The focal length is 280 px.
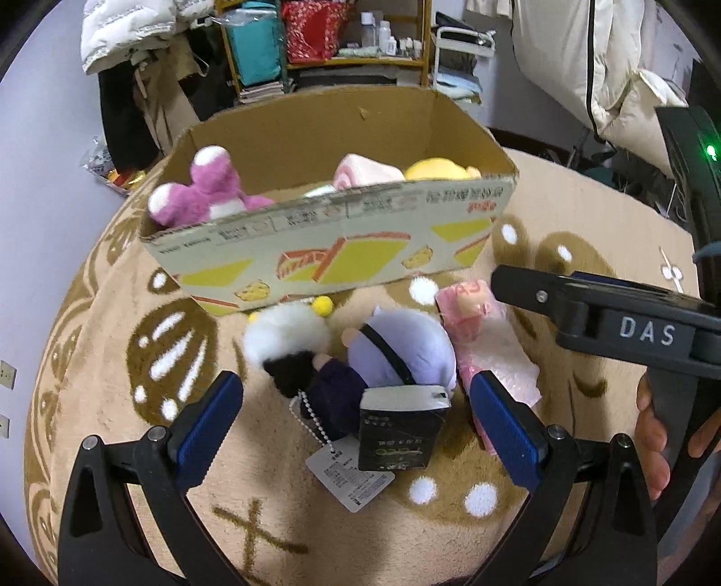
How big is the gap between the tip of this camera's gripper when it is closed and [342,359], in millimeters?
73

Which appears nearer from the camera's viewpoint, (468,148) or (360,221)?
(360,221)

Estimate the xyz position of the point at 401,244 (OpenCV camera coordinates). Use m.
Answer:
(0.031, -0.034, 0.187)

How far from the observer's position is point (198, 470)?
63 millimetres

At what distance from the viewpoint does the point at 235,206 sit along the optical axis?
0.169 m

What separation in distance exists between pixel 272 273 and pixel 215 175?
76mm

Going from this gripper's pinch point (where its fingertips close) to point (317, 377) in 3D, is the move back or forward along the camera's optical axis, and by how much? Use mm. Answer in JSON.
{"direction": "forward", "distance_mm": 41}

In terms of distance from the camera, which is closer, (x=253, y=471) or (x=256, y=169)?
(x=253, y=471)

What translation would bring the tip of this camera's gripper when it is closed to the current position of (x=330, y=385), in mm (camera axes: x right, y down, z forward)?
(-15, 21, 32)

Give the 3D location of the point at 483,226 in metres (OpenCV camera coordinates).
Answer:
(0.094, -0.050, 0.187)

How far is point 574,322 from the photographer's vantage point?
0.226 feet

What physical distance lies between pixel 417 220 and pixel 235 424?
0.633 ft

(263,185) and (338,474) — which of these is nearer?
(338,474)

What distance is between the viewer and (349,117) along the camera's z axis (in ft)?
0.739

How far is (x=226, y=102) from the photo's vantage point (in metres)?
0.824

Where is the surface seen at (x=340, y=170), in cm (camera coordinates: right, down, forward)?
(-1.3, -10.4, 21.6)

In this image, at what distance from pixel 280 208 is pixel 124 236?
351mm

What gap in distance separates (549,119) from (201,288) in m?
1.541

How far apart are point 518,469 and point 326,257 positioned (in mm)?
158

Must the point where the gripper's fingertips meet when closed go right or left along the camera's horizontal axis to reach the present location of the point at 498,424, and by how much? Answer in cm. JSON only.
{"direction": "right", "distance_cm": 4.9}

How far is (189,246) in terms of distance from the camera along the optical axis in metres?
0.137

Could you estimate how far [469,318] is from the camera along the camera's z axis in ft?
0.647

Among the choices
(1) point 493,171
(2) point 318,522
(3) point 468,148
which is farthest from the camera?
(3) point 468,148

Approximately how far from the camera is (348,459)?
0.167m

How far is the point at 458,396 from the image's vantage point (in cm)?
18.7

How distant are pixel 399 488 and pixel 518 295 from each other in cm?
14.7

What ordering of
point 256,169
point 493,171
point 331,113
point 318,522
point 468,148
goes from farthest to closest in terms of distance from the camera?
1. point 256,169
2. point 331,113
3. point 468,148
4. point 493,171
5. point 318,522
